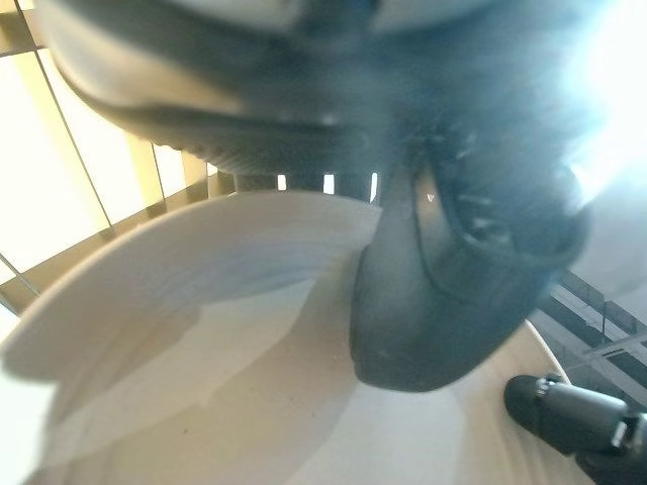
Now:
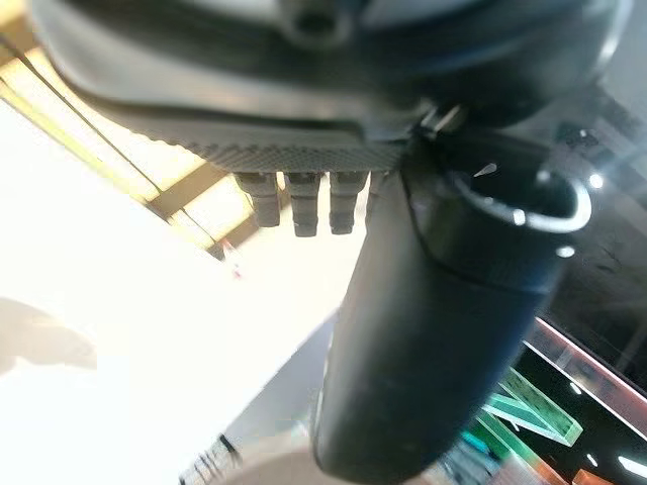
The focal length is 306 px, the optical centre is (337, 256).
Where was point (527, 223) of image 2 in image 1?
moved
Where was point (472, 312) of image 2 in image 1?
on the gripper
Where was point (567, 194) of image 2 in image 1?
on the gripper
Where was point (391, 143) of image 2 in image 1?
on the gripper
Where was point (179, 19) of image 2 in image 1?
on the gripper
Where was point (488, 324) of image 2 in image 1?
on the gripper
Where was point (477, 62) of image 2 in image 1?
on the gripper
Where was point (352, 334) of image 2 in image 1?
moved
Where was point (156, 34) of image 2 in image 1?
on the gripper
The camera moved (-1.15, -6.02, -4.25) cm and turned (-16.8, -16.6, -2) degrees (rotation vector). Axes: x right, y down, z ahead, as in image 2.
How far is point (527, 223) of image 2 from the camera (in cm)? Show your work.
Match in image 1: it moved, so can't triangulate
Estimated depth ≈ 4.9 cm
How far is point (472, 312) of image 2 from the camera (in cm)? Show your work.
Match in image 1: it moves with the camera, so can't triangulate
Estimated depth ≈ 5.7 cm
